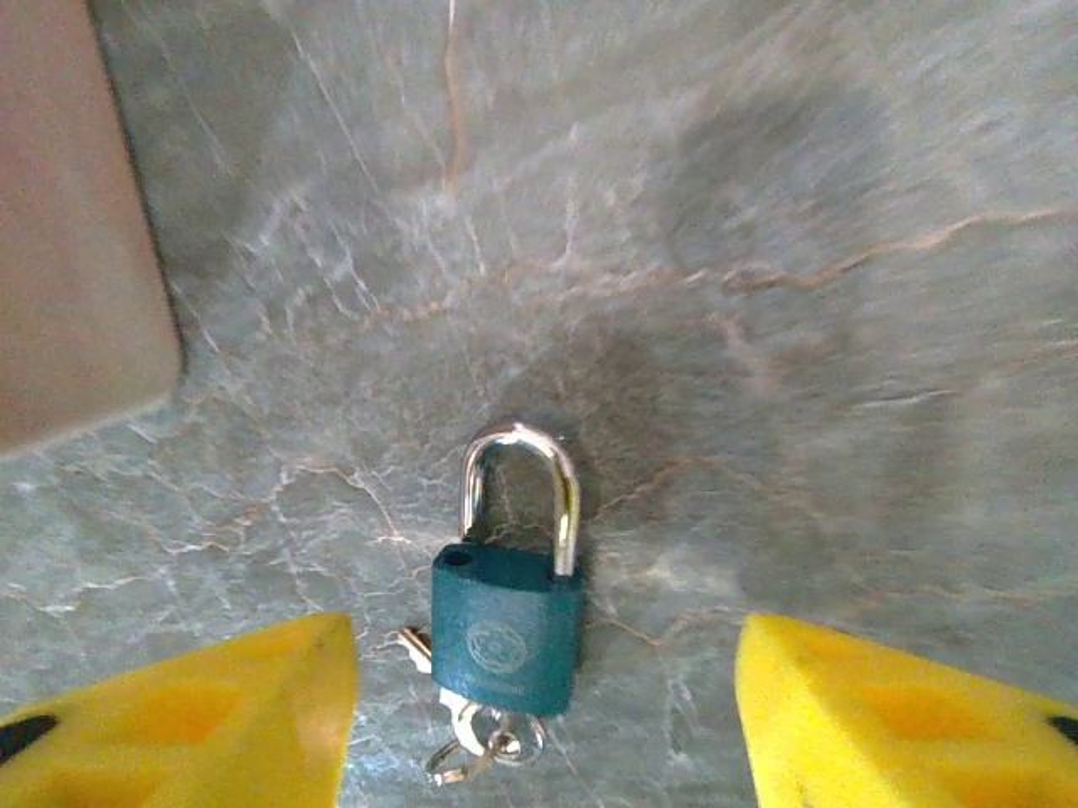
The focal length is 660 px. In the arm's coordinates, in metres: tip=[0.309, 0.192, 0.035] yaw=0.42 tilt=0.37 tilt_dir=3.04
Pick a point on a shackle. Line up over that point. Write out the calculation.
Shackle: pixel (526, 480)
Spot straight below the gripper: (570, 605)
Offset right in the picture: about -0.010 m
Offset up in the picture: about 0.017 m
Picture right, in the arm's axes = (cos(yaw), sin(yaw)) = (cos(0.42), sin(0.42)) = (0.913, 0.408)
Picture up, in the arm's axes = (-sin(yaw), cos(yaw)) = (-0.408, 0.913)
Move = offset right * picture right + offset up * picture up = -0.010 * (0.913, 0.408) + 0.017 * (-0.408, 0.913) = (-0.016, 0.011) m
Target = tip + move = (0.309, 0.192) + (-0.016, 0.011) = (0.293, 0.203) m
Distance to move = sqrt((-0.016)^2 + 0.011^2) = 0.019 m
Lined up to begin with (within 0.02 m)? 0.019 < 0.02, so yes
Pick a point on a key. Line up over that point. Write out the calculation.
Key: pixel (464, 741)
Spot straight below the gripper: (570, 605)
Offset right in the picture: about -0.023 m
Offset up in the picture: about -0.038 m
Picture right, in the arm's axes = (cos(yaw), sin(yaw)) = (cos(0.42), sin(0.42)) = (0.913, 0.408)
Picture up, in the arm's axes = (-sin(yaw), cos(yaw)) = (-0.408, 0.913)
Move = offset right * picture right + offset up * picture up = -0.023 * (0.913, 0.408) + (-0.038) * (-0.408, 0.913) = (-0.005, -0.044) m
Target = tip + move = (0.309, 0.192) + (-0.005, -0.044) = (0.304, 0.148) m
Distance to move = sqrt((-0.005)^2 + (-0.044)^2) = 0.044 m
Lined up to begin with (within 0.02 m)? 0.044 >= 0.02, so no
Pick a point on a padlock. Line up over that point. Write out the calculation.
Padlock: pixel (506, 620)
Spot straight below the gripper: (570, 605)
Offset right in the picture: about -0.010 m
Offset up in the picture: about -0.003 m
Picture right, in the arm's axes = (cos(yaw), sin(yaw)) = (cos(0.42), sin(0.42)) = (0.913, 0.408)
Picture up, in the arm's axes = (-sin(yaw), cos(yaw)) = (-0.408, 0.913)
Move = offset right * picture right + offset up * picture up = -0.010 * (0.913, 0.408) + (-0.003) * (-0.408, 0.913) = (-0.008, -0.007) m
Target = tip + move = (0.309, 0.192) + (-0.008, -0.007) = (0.301, 0.185) m
Distance to move = sqrt((-0.008)^2 + (-0.007)^2) = 0.011 m
Lined up to begin with (within 0.02 m)? 0.011 < 0.02, so yes
